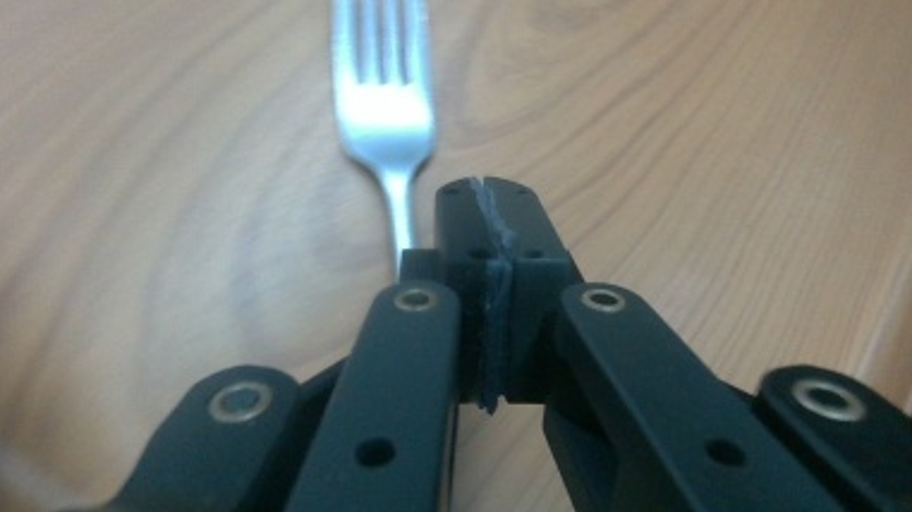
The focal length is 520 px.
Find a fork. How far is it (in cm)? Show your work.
Position in the image: (379, 13)
Opposite edges: (342, 132), (432, 125)
Apparent span = sqrt((432 - 342)**2 + (132 - 125)**2) = 90 px
Actual span ~ 2.3 cm
Distance = focal length * actual span / apparent span = 520 * 2.3 / 90 = 13.3 cm
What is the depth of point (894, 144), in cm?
17.4
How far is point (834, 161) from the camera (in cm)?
16.6
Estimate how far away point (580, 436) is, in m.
0.081
